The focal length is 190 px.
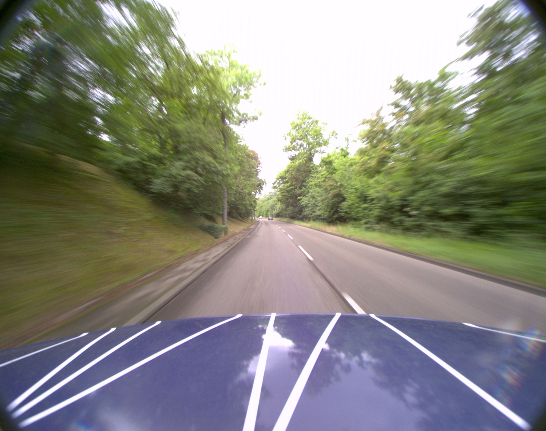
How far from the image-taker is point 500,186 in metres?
5.66

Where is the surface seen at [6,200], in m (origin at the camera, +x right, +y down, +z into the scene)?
(-6.33, -0.42, 4.54)

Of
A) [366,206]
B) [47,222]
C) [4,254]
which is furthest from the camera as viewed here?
[366,206]

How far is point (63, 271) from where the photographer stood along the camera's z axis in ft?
12.6

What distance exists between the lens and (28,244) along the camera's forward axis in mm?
3911

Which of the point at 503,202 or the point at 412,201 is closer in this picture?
the point at 503,202

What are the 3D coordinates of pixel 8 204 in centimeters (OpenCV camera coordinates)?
(-618, -30, 447)

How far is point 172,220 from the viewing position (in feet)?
33.2

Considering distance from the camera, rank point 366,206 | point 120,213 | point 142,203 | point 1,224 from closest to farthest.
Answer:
point 1,224 → point 120,213 → point 142,203 → point 366,206

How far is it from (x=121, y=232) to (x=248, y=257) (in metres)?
4.47

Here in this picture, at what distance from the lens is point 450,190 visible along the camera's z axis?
7064mm

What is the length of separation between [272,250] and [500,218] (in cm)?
784

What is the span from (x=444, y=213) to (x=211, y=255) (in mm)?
9234

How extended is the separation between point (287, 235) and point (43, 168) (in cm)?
1334

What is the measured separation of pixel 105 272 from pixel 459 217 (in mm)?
10325

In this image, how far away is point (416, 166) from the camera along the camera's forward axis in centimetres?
979

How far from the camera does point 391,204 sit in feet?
33.7

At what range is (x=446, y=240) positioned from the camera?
7.23 meters

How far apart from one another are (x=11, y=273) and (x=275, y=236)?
44.2 ft

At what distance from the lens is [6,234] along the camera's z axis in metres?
3.76

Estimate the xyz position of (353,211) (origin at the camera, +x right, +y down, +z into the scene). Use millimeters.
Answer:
(5975, -490, 14359)

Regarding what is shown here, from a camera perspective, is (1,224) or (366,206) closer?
(1,224)
